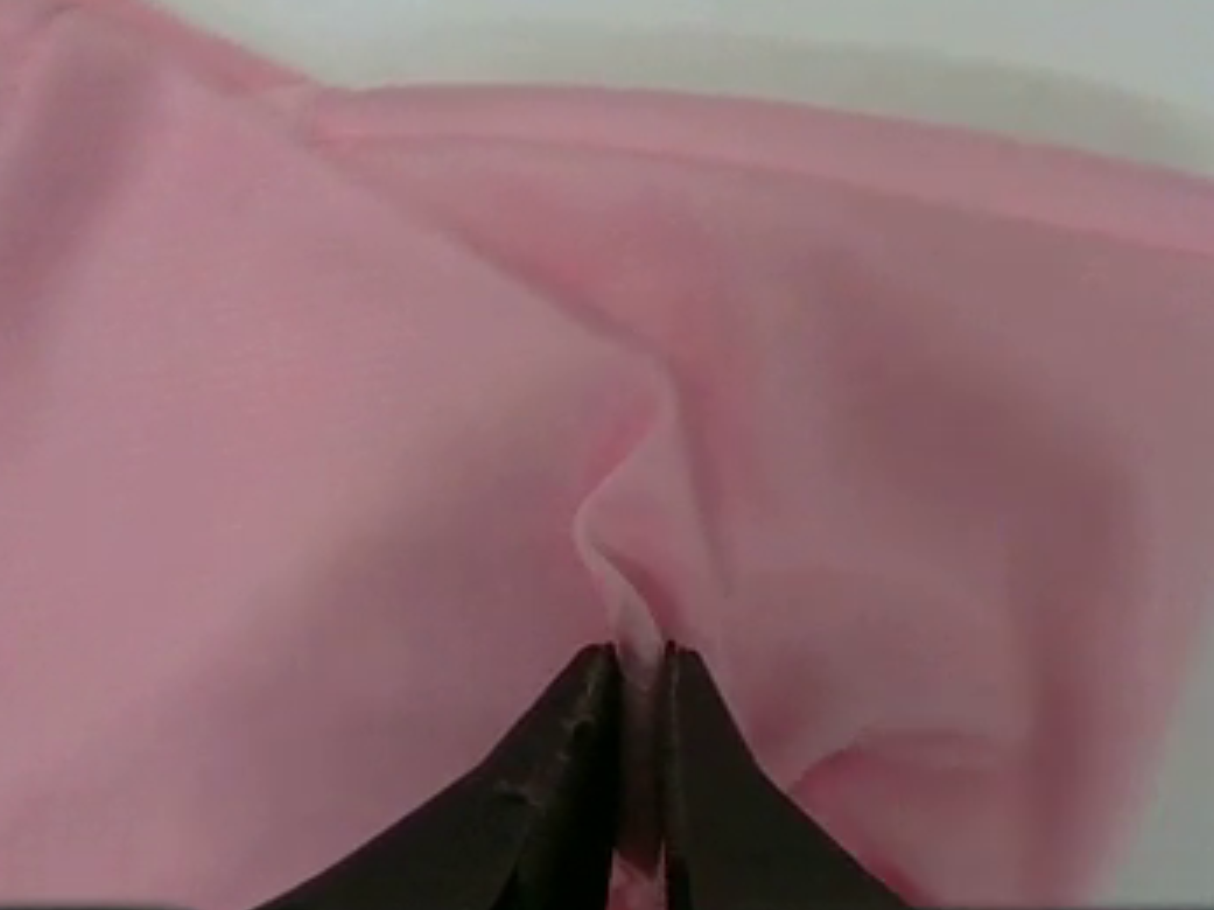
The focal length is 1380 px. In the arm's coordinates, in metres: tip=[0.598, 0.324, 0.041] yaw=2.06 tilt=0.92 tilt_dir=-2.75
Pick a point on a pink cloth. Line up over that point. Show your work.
Pink cloth: pixel (638, 596)
Spot straight below the gripper: (629, 671)
Error right in the image ≈ 0.001 m
Error up in the image ≈ 0.008 m
Image right, in the arm's axes = (cos(yaw), sin(yaw)) = (cos(2.06), sin(2.06)) = (-0.470, 0.883)
Image up, in the arm's axes = (-sin(yaw), cos(yaw)) = (-0.883, -0.470)
Move = error right · image right + error up · image up = 0.001 · (-0.470, 0.883) + 0.008 · (-0.883, -0.470) = (-0.008, -0.003) m
Target = tip + move = (0.598, 0.324) + (-0.008, -0.003) = (0.590, 0.321) m
Length of the move = √((-0.008)² + (-0.003)²) = 0.009 m
Lined up already (within 0.02 m)? 0.009 < 0.02, so yes
